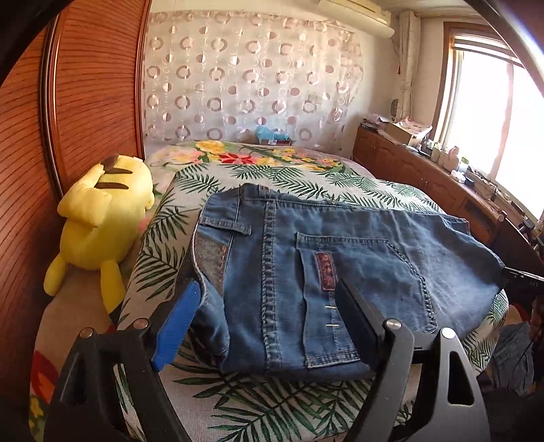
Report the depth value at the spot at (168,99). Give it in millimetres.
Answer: Roughly 1539 mm.
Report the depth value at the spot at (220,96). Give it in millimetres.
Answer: Roughly 1630 mm.
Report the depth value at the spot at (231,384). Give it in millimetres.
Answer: Roughly 126 mm.
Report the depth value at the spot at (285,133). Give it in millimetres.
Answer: Roughly 1948 mm.
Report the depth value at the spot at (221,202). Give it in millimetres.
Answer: Roughly 257 mm.
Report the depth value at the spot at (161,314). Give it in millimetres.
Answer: Roughly 76 mm.
